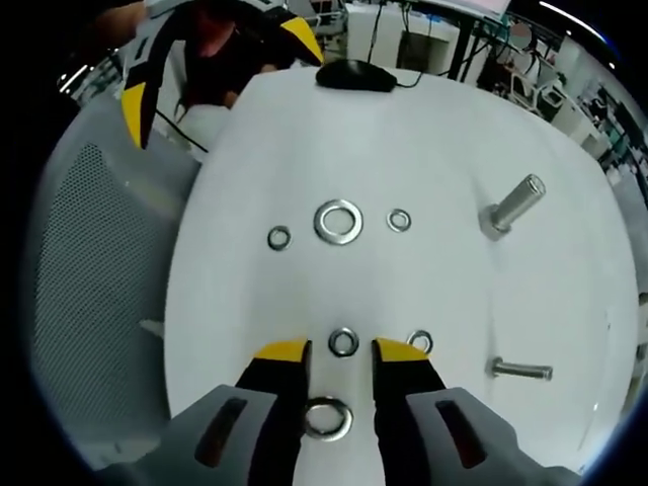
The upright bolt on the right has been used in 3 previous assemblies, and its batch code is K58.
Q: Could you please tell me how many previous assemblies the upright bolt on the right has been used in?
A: 3 previous assemblies
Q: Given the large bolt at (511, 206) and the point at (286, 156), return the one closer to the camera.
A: The large bolt at (511, 206)
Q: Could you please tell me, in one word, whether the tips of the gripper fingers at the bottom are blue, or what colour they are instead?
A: Yellow
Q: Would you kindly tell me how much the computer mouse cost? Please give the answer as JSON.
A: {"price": null, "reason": "The price can't be told from the photo."}
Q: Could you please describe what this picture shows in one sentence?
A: A gripper with yellow-tipped fingers reaches over a white table holding metal rings, two bolts and a black mouse, with an office-like room in the background.
